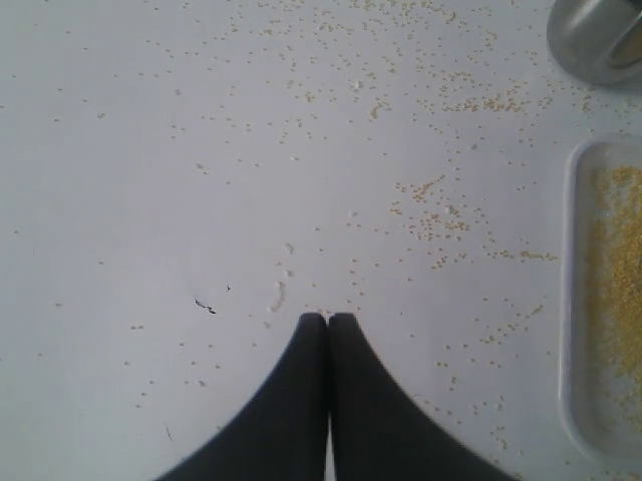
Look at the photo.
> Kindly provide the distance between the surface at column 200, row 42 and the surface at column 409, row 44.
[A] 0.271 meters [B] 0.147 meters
B
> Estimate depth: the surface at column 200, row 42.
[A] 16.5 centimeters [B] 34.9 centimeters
B
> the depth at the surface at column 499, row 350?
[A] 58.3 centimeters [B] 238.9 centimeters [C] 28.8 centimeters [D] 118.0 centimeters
C
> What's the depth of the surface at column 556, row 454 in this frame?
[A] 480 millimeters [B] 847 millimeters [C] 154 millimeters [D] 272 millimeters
D
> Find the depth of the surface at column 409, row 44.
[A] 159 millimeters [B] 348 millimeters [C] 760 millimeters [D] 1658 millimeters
B
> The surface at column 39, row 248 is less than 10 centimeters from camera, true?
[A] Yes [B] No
B
